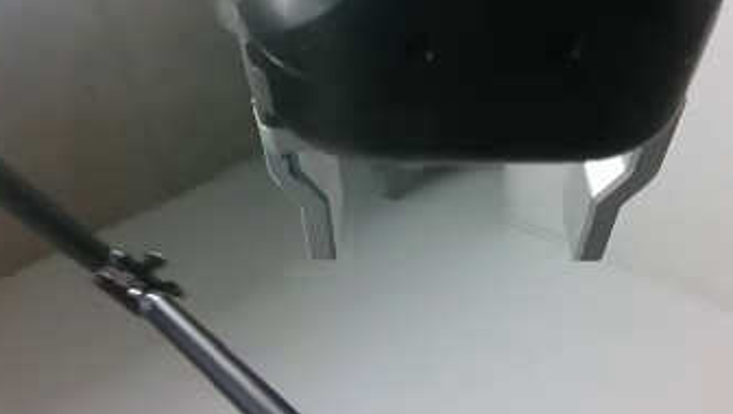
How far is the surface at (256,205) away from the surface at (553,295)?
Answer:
The segment joining the surface at (256,205) and the surface at (553,295) has a length of 1.06 metres.
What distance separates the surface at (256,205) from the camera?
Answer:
From where the picture was taken, the surface at (256,205) is about 2.22 metres away.
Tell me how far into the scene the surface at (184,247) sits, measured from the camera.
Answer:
The depth at the surface at (184,247) is 2.06 metres.
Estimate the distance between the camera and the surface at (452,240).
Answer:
Looking through the camera, the surface at (452,240) is about 1.84 metres away.
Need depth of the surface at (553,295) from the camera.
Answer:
Looking through the camera, the surface at (553,295) is about 1.58 metres away.
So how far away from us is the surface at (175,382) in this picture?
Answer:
The surface at (175,382) lies at roughly 1.57 metres from the camera.
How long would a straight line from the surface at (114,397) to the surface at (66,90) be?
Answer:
The actual distance between the surface at (114,397) and the surface at (66,90) is close to 0.99 metres.
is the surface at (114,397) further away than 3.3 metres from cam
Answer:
no
